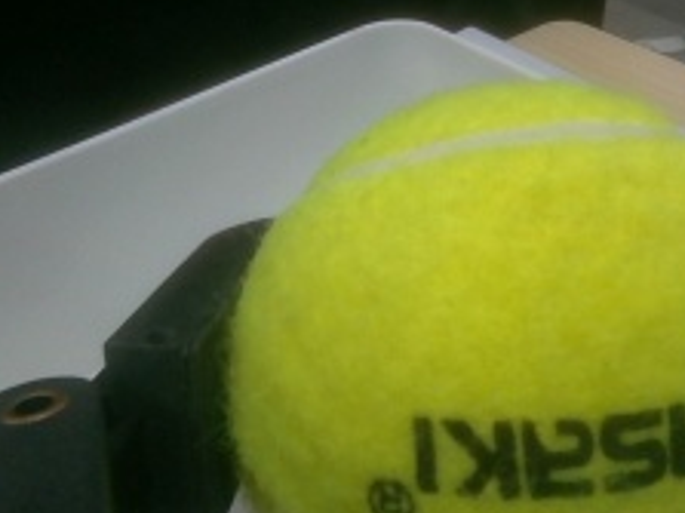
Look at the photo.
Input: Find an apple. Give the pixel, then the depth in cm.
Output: Not in frame
Input: Between the spot at pixel x=410, y=4 and the spot at pixel x=665, y=69, what's the distance? I need it in cm.
Output: 94.5cm
Input: In this image, which is closer: the tennis ball at pixel x=529, y=339 or the spot at pixel x=66, y=115?
Output: The tennis ball at pixel x=529, y=339
Input: Check: the spot at pixel x=262, y=35 nearer than 160cm to camera? (yes/no)
Output: Yes
